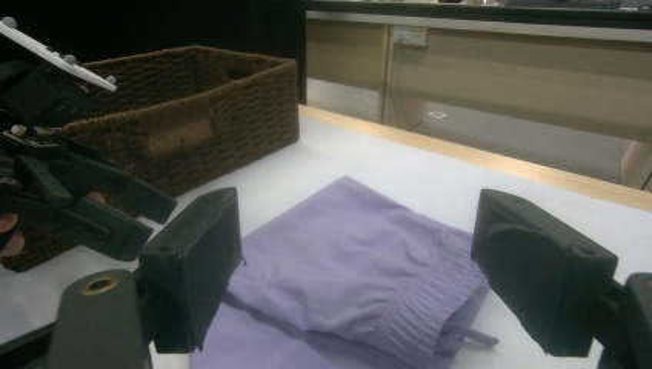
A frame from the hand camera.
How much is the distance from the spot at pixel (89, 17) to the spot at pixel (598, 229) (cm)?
115.8 cm or so.
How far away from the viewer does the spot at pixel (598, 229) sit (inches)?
Its depth is about 13.3 in.
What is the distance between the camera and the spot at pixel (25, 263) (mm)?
It's roughly 301 mm from the lens.
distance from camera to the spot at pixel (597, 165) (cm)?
The depth is 182.6 cm.
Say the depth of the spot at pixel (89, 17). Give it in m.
0.878 m or so.
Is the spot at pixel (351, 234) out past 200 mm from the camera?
Yes
